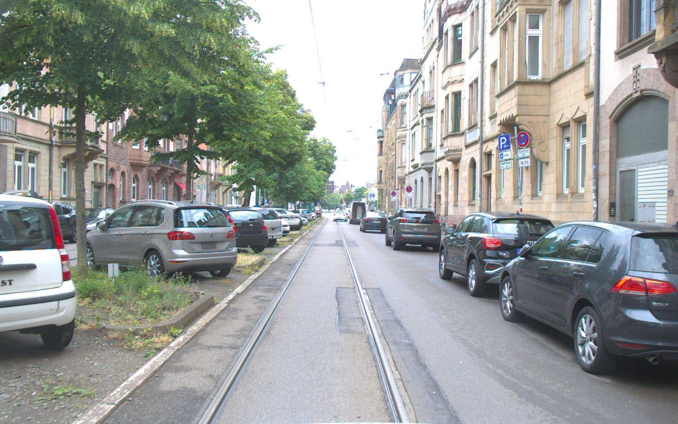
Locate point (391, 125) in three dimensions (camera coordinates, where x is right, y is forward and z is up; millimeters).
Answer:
(6112, 67128, 9592)

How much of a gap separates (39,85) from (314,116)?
26289 mm

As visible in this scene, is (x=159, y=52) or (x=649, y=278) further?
(x=159, y=52)

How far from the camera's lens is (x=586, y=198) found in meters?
15.8

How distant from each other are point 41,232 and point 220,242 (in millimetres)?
6201

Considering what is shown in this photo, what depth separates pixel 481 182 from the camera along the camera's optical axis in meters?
27.0

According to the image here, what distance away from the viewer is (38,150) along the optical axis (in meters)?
29.8

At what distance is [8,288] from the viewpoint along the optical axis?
207 inches

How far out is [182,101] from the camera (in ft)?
48.9

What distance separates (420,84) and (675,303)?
42.9 metres

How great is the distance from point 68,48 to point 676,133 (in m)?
11.3

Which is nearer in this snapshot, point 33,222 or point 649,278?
point 649,278

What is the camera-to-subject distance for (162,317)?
23.2ft

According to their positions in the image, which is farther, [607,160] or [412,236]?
[412,236]

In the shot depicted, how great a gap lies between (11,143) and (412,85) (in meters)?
33.3

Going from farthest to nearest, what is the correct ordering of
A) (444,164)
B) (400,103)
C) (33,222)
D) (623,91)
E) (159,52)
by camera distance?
(400,103) > (444,164) > (623,91) > (159,52) > (33,222)

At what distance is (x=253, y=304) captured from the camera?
9.16 meters

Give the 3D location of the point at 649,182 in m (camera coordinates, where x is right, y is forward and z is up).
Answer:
(6.95, 12.88, 0.62)

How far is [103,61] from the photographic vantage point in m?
9.00

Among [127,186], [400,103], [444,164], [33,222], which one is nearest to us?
[33,222]

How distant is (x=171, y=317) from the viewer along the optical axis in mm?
7210

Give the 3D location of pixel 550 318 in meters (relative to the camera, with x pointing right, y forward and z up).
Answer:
(2.55, 6.98, -1.23)

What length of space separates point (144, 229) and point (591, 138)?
38.1 ft
